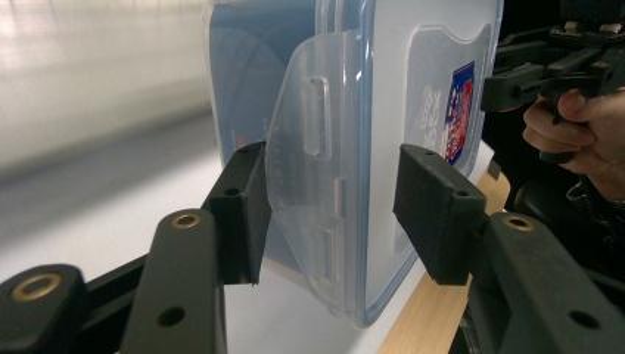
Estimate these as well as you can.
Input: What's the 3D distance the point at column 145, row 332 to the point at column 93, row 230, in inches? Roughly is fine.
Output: It's about 7 in.
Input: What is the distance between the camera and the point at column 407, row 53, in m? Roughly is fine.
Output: Somewhere near 0.13 m.
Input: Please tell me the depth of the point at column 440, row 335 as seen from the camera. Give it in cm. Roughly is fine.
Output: Its depth is about 28 cm.
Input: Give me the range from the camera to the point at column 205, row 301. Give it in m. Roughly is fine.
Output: 0.05 m from the camera.
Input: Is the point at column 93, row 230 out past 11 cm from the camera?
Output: Yep.
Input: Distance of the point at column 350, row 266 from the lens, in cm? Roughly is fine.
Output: 12 cm.
